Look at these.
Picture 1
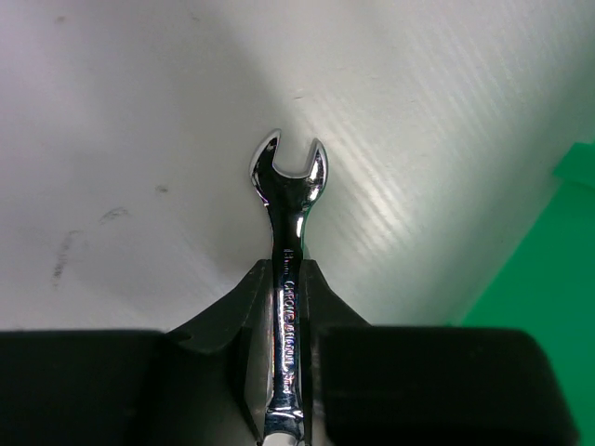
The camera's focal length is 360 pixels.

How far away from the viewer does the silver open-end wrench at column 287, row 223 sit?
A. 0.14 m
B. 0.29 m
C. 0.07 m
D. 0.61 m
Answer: A
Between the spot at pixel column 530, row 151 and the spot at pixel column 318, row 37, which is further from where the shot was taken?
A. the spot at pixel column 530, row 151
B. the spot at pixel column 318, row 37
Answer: A
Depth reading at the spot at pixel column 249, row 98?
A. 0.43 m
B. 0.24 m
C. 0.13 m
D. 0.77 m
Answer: C
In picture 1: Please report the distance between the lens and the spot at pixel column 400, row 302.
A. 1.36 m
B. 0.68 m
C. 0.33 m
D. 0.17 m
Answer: D
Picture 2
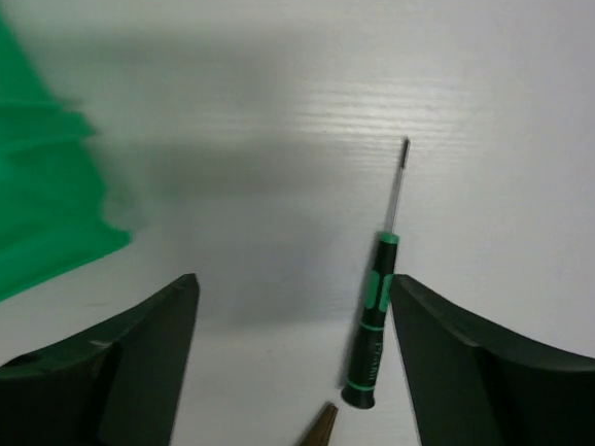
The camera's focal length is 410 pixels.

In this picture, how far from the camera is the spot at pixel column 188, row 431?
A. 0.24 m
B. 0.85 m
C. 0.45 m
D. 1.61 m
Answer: A
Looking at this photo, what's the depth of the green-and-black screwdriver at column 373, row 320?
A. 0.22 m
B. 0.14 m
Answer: A
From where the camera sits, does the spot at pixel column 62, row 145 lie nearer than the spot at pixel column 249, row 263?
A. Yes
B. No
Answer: A
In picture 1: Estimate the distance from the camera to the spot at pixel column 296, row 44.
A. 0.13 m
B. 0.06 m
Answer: A
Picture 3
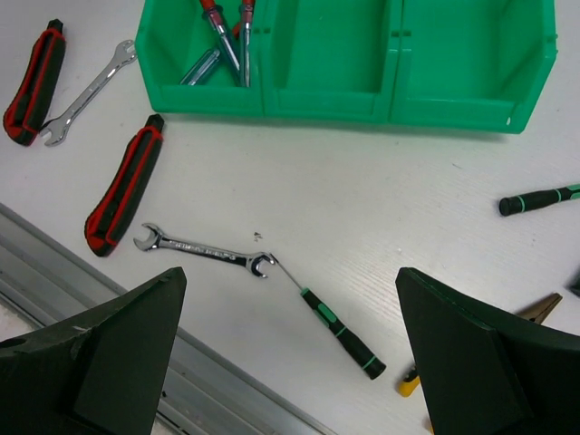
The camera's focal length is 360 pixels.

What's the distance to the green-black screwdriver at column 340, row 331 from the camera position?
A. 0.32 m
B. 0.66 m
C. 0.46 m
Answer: A
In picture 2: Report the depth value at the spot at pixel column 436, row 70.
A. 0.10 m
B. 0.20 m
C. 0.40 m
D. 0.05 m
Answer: B
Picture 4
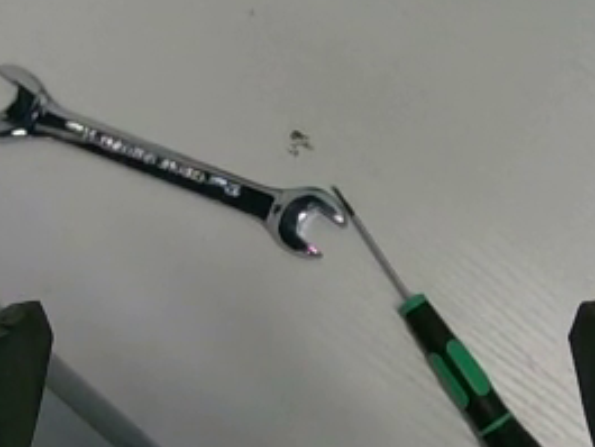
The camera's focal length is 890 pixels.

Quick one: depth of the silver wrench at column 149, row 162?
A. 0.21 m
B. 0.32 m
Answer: B
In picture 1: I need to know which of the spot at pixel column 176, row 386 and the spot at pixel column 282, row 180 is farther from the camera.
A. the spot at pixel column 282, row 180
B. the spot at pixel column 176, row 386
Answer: A
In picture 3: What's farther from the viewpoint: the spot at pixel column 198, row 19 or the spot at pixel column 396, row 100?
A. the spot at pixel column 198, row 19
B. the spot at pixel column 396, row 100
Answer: A
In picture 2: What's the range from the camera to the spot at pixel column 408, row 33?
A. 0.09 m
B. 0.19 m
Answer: B
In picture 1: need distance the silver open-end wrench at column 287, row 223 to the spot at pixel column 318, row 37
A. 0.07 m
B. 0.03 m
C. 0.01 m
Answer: A
